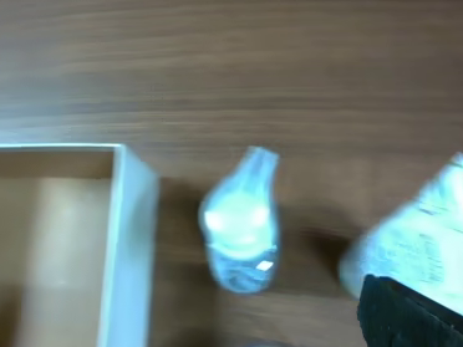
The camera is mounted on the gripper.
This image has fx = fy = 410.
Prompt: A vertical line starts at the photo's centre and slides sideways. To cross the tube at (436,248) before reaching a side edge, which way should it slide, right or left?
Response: right

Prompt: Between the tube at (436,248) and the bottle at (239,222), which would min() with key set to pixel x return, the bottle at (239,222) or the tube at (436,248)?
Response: the bottle

